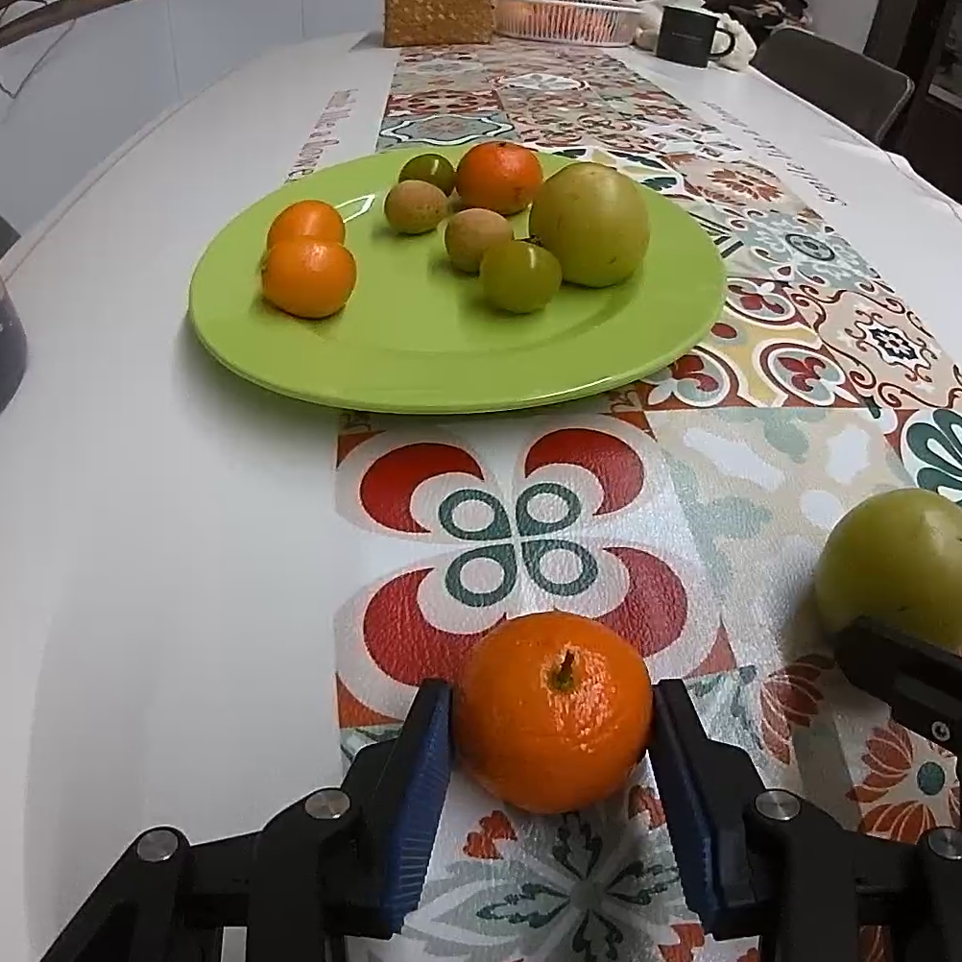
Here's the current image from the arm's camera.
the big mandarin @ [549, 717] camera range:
10.0 centimeters
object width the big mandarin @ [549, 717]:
3.7 centimeters
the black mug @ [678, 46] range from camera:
63.0 centimeters
